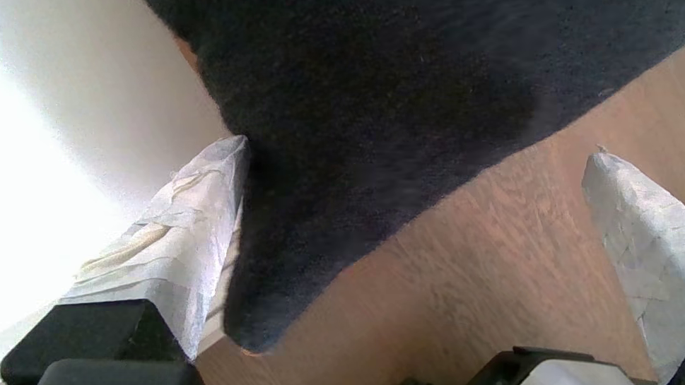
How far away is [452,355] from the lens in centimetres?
74.5

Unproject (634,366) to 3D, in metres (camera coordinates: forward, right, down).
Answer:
(0.866, 0.573, 0.343)

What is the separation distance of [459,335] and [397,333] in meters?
0.114

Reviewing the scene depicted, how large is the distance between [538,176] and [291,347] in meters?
0.526

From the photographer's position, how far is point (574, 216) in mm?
853

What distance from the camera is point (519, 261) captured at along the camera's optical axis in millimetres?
797

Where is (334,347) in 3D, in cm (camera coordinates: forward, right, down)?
(68.2, -1.0, 22.7)

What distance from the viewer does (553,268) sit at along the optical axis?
2.698ft

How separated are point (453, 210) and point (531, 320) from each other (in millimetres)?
248

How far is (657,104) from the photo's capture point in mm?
1045

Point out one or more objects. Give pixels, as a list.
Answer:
- dark fabric (362, 92)

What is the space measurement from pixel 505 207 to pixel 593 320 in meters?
0.292

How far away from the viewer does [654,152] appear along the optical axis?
3.354 ft

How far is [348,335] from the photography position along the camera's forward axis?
69.4 cm

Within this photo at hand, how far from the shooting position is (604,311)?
86.2cm
